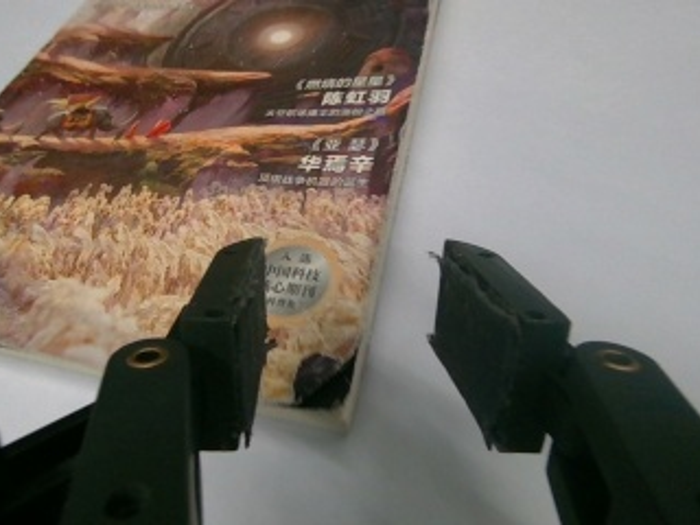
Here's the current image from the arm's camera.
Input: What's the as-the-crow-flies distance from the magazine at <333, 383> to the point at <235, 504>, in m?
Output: Approx. 0.036 meters
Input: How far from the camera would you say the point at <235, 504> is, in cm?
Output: Approx. 10.6 centimeters
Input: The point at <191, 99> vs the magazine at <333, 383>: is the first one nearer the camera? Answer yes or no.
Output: No
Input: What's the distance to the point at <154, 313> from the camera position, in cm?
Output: Approx. 12.9 centimeters
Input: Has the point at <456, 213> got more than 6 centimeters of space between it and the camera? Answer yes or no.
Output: Yes
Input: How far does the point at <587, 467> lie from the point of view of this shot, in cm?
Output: Approx. 6.5 centimeters
